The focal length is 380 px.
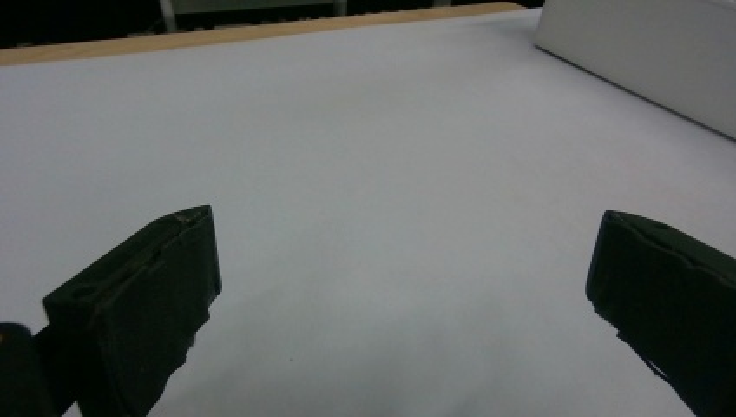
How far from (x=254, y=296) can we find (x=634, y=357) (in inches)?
6.83

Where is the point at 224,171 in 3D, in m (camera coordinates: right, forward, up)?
(-0.088, 0.231, 0.023)

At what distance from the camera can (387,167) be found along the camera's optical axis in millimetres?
251

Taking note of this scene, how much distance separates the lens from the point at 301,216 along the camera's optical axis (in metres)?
0.21

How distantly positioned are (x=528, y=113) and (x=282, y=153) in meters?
0.22

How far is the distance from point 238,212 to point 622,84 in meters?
0.40

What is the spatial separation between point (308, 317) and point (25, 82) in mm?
296

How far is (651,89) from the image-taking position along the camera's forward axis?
364 mm

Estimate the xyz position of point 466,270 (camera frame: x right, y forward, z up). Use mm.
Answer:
(50, 194, -31)

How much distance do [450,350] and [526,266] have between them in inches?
2.73

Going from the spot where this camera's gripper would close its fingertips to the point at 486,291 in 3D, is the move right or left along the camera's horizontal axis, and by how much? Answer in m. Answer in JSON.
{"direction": "right", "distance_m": 0.049}

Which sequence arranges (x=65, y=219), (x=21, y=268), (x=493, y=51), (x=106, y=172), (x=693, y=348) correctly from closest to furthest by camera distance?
(x=693, y=348) → (x=21, y=268) → (x=65, y=219) → (x=106, y=172) → (x=493, y=51)

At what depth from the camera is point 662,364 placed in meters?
0.07

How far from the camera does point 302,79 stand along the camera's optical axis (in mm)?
333

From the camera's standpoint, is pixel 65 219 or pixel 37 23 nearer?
pixel 65 219

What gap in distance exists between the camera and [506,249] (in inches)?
8.18

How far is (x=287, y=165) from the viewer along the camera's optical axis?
24.1cm

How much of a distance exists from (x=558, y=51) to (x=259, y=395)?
462 millimetres

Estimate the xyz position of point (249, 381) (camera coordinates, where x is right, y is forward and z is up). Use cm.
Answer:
(-4.5, 14.3, -6.6)

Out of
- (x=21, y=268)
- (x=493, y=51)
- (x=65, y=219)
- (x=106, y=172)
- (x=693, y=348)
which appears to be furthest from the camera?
(x=493, y=51)

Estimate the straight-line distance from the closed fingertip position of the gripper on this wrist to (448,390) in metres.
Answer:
0.08

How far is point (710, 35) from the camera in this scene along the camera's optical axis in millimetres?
315

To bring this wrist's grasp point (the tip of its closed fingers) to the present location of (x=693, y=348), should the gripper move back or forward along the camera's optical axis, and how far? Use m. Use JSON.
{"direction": "back", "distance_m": 0.046}

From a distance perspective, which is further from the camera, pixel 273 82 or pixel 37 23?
pixel 37 23

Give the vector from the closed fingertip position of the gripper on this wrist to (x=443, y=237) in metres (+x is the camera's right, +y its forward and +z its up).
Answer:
(0.032, 0.096, -0.008)

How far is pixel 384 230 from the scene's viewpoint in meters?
0.21
